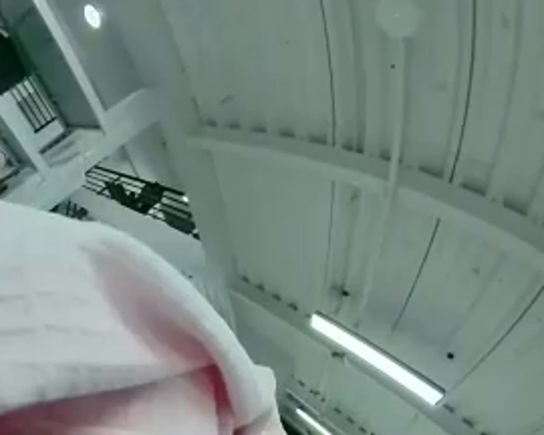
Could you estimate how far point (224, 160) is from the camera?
About 2.73 metres.
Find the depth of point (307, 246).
About 2.77 metres.
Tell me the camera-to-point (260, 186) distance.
About 2.68 metres.
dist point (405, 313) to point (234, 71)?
About 2.12 metres.
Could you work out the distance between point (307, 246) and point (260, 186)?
About 0.64 metres.
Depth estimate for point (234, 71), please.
About 2.13 metres.
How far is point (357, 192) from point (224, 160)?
About 1.15 metres.
